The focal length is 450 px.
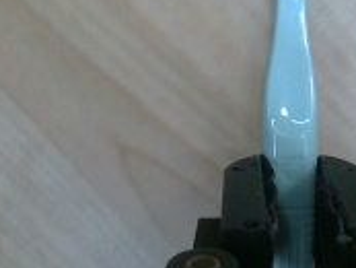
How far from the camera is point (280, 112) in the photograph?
3.44 inches

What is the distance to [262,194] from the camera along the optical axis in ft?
0.257

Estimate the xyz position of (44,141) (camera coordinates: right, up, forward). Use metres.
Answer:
(-0.033, -0.002, 0.120)

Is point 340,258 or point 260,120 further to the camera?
point 260,120

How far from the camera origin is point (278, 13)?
10.3 centimetres

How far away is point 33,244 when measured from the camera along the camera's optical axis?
0.123m

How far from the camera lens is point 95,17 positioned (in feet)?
0.379

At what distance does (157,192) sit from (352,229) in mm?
58

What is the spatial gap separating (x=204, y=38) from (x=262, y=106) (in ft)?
0.079

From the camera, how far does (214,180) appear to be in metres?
0.113

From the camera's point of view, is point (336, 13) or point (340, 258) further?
point (336, 13)

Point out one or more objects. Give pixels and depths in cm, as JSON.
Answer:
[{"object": "pale toothbrush", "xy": [291, 110], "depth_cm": 8.7}]

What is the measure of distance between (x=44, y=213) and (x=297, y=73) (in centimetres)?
7.4

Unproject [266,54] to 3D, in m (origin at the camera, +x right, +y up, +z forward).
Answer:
(0.022, 0.019, 0.108)

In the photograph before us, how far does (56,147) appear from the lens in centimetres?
12.0

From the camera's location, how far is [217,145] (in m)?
0.112

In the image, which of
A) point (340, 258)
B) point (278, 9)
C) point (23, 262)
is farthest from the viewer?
point (23, 262)

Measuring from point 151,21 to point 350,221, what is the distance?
69 mm
